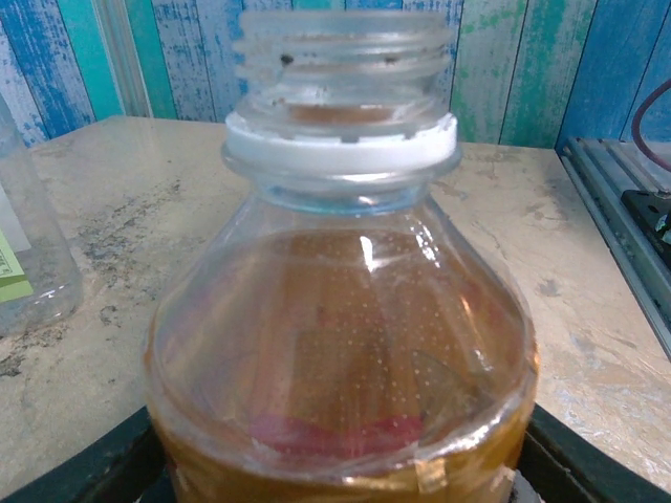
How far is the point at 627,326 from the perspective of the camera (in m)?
0.27

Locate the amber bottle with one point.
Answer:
(341, 347)

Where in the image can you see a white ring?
(341,147)

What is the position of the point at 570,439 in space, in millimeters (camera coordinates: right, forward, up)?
(38, 66, -31)

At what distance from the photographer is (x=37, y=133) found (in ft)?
1.94

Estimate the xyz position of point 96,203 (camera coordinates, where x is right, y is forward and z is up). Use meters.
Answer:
(-0.247, 0.417, 0.050)

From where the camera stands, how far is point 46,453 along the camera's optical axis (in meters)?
0.19

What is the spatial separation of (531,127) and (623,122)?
121 mm

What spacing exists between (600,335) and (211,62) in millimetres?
677

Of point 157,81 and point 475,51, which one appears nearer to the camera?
point 475,51

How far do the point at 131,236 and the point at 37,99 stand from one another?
1.289 feet

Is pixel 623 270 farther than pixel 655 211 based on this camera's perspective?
No

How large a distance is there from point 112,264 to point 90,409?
0.468 ft

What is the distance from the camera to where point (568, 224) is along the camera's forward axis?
379 millimetres

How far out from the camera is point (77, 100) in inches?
25.37

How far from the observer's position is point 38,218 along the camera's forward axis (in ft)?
0.80

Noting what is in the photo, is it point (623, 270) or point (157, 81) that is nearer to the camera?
point (623, 270)

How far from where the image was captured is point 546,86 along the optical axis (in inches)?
22.46

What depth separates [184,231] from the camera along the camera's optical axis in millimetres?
371
